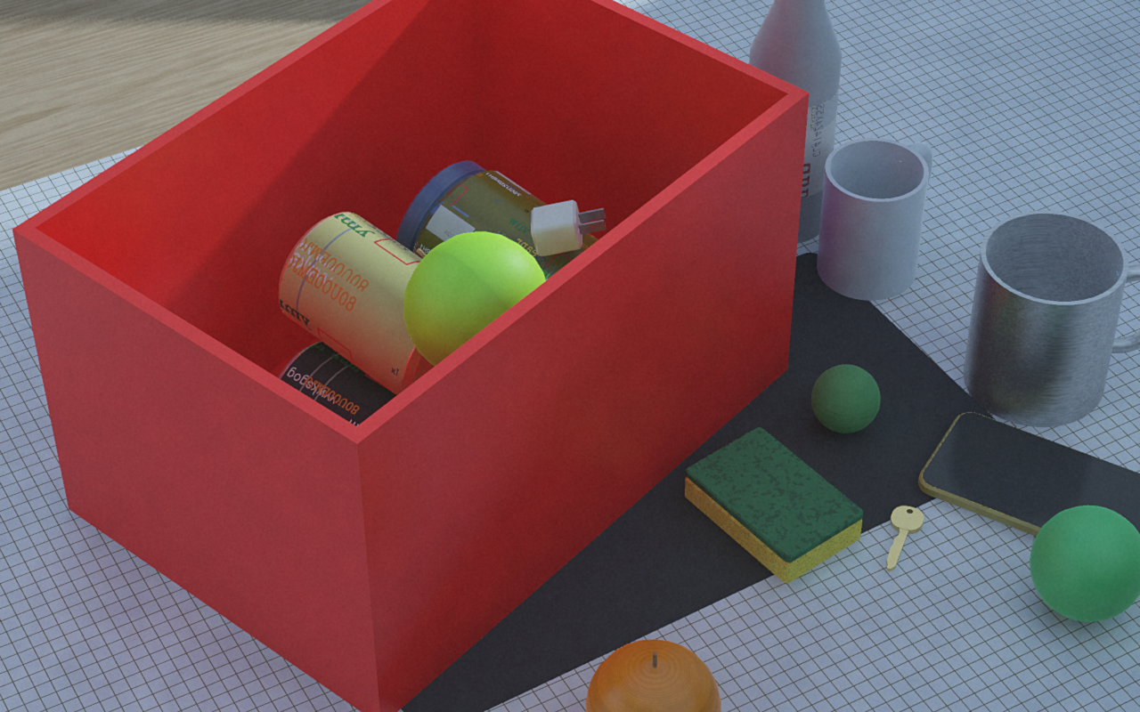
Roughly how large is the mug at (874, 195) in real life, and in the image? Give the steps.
Physical size ~ 10.7 cm
Endpoints: (864, 299), (881, 138)
Apparent size = sqrt((881 - 864)**2 + (299 - 138)**2) = 162 px
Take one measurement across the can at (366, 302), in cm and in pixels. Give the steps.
Physical size ~ 7.3 cm
Endpoints: (333, 349), (406, 248)
Apparent size = sqrt((406 - 333)**2 + (349 - 248)**2) = 125 px
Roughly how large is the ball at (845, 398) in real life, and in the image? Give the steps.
Physical size ~ 4.2 cm
Endpoints: (821, 423), (870, 374)
Apparent size = sqrt((870 - 821)**2 + (423 - 374)**2) = 69 px
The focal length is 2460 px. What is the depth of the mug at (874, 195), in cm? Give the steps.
Depth = focal length * physical size / apparent size = 2460 * 10.7 / 162 = 162.5 cm
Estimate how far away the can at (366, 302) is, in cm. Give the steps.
Depth = focal length * physical size / apparent size = 2460 * 7.3 / 125 = 143.7 cm
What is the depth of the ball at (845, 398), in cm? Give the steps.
Depth = focal length * physical size / apparent size = 2460 * 4.2 / 69 = 149.7 cm
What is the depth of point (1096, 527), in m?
1.384
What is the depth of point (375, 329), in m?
1.410
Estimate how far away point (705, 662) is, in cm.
139.8
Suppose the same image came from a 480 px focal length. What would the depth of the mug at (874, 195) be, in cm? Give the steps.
Depth = focal length * physical size / apparent size = 480 * 10.7 / 162 = 31.7 cm
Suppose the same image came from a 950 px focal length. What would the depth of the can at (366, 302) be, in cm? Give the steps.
Depth = focal length * physical size / apparent size = 950 * 7.3 / 125 = 55.5 cm
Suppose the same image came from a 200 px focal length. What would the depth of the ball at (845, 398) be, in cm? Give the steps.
Depth = focal length * physical size / apparent size = 200 * 4.2 / 69 = 12.2 cm
